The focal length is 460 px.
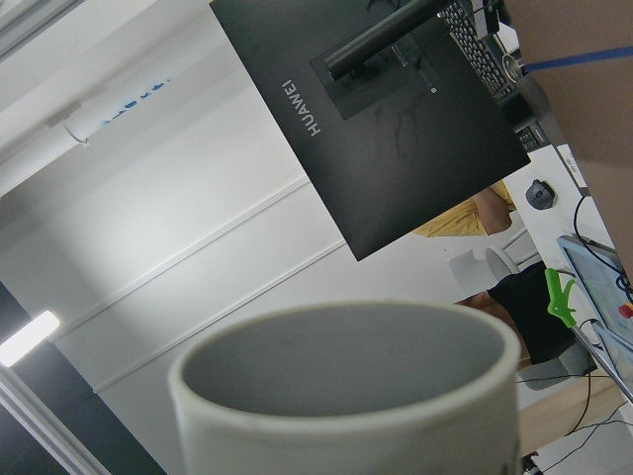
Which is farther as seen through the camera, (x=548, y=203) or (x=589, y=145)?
(x=548, y=203)

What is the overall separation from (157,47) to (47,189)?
1130mm

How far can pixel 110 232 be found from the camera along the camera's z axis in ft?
8.643

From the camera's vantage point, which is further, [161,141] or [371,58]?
[161,141]

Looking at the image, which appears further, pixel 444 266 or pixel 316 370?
pixel 444 266

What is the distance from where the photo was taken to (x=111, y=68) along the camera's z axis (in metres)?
2.008

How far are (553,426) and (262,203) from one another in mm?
1755

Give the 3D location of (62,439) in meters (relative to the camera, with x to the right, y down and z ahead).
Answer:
(-0.408, 0.326, 0.729)

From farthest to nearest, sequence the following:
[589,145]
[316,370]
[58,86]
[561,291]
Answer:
[58,86] → [561,291] → [589,145] → [316,370]

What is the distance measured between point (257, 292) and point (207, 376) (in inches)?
104.34

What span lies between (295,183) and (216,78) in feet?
2.298

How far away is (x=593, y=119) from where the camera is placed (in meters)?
0.554

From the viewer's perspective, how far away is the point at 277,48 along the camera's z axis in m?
0.773

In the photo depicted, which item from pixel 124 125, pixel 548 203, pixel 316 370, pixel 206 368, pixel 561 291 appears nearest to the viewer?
pixel 206 368

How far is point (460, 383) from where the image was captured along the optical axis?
14.0cm

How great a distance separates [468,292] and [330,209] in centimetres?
194.9

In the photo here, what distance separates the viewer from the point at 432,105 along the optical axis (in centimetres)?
73.3

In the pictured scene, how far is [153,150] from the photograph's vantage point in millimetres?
2534

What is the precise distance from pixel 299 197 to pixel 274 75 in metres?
1.842

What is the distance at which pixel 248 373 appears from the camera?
0.465 feet

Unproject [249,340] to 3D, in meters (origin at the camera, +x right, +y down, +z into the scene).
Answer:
(-0.021, 0.032, 0.141)

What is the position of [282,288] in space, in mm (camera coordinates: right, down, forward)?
(-211, 314, 2739)

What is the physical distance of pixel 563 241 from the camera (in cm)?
109.2
